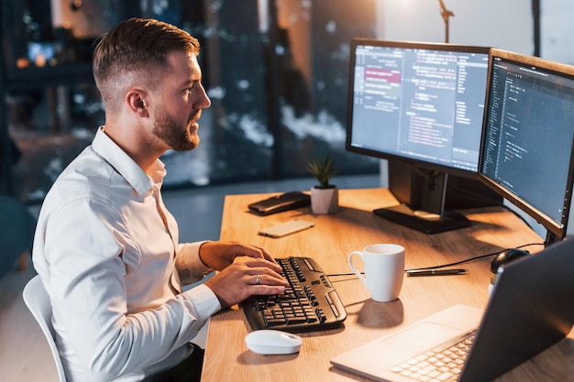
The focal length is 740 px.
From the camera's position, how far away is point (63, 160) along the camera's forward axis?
5.48m

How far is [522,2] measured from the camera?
329 cm

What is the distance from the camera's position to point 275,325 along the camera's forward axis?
4.69ft

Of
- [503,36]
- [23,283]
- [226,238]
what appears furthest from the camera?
[23,283]

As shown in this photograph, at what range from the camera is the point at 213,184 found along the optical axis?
579cm

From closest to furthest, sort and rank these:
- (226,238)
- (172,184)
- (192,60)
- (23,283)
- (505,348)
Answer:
(505,348) → (192,60) → (226,238) → (23,283) → (172,184)

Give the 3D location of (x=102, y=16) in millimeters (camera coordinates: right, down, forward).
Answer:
(-1345, -1268, 5383)

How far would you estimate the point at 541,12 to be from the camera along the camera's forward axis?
3.39 meters

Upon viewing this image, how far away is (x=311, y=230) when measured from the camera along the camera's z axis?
6.94ft

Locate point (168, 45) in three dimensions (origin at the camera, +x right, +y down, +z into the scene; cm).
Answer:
(-26, -32, 160)

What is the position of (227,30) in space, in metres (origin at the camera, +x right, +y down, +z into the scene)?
(-0.45, -1.23, 5.68)

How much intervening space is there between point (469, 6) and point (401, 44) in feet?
4.31

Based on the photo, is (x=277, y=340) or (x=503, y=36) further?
(x=503, y=36)

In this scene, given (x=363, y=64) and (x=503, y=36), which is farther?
(x=503, y=36)

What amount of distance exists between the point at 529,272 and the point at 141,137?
36.0 inches

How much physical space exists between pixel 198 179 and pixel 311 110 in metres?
1.05

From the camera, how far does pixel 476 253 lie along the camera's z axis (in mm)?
1858

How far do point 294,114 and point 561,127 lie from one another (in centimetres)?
447

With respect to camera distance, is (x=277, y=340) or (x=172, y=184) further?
(x=172, y=184)

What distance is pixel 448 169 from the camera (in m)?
2.06

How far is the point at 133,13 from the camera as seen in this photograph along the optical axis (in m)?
5.42

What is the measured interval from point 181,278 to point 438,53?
922 mm

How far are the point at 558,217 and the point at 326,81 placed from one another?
449cm
